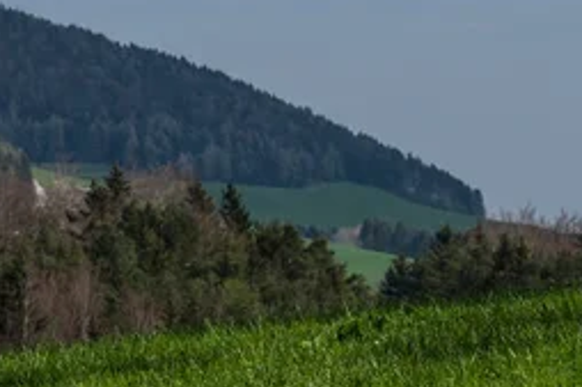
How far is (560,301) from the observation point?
50.3 feet

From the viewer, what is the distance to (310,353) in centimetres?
1452

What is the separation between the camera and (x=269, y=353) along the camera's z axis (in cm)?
1480

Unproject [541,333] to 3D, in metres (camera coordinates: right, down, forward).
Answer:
(2.17, 1.21, 13.51)

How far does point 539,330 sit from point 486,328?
750mm

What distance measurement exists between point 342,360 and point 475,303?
3.16 meters

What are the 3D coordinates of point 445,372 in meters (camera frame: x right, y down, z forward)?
(1.23, 1.41, 12.43)

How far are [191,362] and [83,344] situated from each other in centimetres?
354

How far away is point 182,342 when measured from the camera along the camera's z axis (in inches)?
649

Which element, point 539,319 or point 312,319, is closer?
point 539,319

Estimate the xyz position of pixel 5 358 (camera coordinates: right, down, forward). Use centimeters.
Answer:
(-327, 189, 1824)

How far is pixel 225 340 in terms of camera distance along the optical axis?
16.2 m

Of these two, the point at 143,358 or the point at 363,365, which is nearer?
the point at 363,365

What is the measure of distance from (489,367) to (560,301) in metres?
3.25

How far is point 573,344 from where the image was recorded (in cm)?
1262

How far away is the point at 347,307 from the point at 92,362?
3.29 metres

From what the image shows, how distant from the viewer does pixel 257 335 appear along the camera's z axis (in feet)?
53.4

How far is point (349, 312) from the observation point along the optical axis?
1728 centimetres

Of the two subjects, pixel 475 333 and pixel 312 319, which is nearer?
pixel 475 333

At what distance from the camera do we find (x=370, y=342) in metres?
14.6

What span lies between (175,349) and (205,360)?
942 mm
